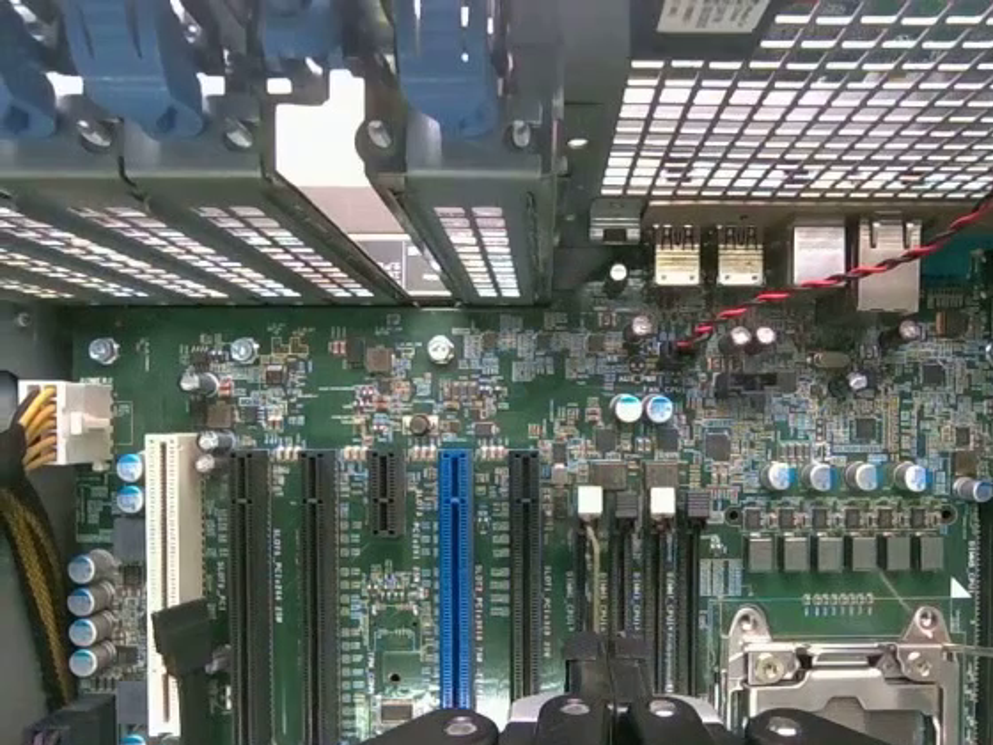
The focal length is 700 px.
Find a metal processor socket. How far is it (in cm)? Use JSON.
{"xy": [836, 682], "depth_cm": 20.8}
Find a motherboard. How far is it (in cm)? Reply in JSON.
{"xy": [531, 373], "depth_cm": 21.0}
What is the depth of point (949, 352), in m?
0.21
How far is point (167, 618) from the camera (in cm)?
18.6
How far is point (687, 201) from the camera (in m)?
0.17
